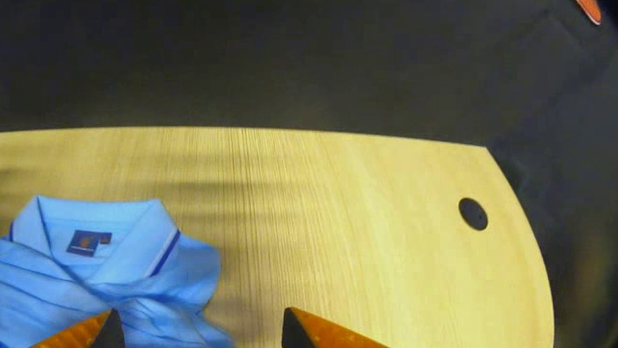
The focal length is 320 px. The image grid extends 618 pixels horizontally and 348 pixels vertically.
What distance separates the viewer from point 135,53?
23.7 cm

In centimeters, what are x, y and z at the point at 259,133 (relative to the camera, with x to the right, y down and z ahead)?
(-6.1, -5.8, 38.0)

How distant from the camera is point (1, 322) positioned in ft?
0.41

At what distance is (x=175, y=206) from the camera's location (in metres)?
0.28

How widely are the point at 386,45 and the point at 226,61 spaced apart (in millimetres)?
166

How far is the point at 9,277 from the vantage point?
6.14 inches

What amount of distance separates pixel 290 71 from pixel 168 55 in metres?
0.12

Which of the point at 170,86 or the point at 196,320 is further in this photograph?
the point at 170,86

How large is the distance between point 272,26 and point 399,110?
8.17 inches

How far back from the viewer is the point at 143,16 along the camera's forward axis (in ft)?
0.68

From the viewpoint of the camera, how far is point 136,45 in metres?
0.23

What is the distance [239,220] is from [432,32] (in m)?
0.30

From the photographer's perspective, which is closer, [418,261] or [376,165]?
[418,261]

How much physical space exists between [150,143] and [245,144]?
0.12m

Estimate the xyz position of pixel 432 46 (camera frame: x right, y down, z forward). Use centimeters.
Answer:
(14.8, -15.1, 29.3)

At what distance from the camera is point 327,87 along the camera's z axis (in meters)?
0.34

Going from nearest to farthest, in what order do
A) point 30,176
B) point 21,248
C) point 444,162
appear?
1. point 21,248
2. point 30,176
3. point 444,162

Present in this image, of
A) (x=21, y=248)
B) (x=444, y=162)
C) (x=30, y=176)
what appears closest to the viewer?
(x=21, y=248)

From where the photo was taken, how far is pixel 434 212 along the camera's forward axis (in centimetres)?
35.5

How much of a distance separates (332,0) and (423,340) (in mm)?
348

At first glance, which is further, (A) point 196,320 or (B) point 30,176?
(B) point 30,176

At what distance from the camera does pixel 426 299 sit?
10.67 inches

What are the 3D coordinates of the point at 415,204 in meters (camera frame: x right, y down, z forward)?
(0.132, 0.038, 0.358)
